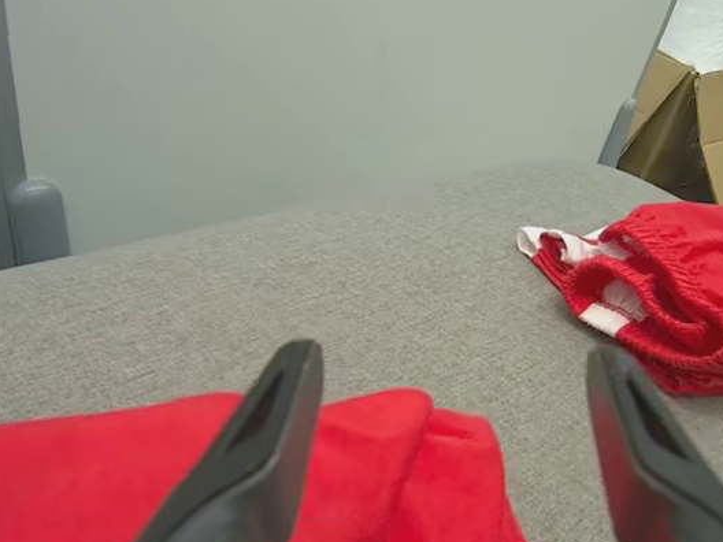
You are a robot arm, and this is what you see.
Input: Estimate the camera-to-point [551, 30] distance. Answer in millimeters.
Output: The camera is 798 millimetres from point [551, 30].
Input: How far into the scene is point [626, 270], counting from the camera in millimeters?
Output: Approximately 286 millimetres.
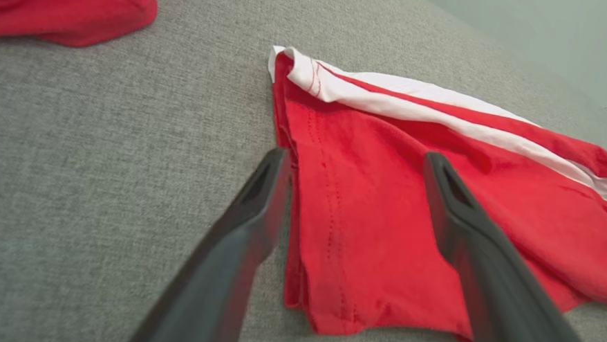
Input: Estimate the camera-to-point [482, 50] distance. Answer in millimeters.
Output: The camera is 334 millimetres from point [482, 50].
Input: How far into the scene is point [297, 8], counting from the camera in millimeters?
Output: Approximately 213 millimetres.
